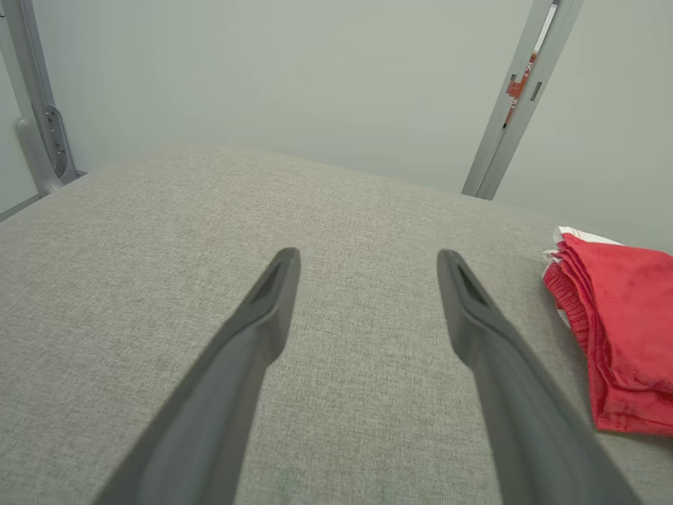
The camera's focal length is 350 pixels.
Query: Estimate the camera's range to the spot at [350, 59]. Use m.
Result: ~0.642m
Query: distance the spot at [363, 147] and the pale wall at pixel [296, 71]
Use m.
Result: ~0.204m
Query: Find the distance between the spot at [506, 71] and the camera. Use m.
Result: ~0.602m
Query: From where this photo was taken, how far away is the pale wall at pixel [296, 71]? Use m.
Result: ~0.673m
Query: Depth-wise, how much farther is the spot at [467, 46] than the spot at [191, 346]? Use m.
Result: ~0.382m
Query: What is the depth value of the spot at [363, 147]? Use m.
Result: ~0.737m
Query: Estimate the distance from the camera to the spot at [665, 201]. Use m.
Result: ~0.677m
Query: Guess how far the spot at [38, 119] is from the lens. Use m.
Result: ~0.795m
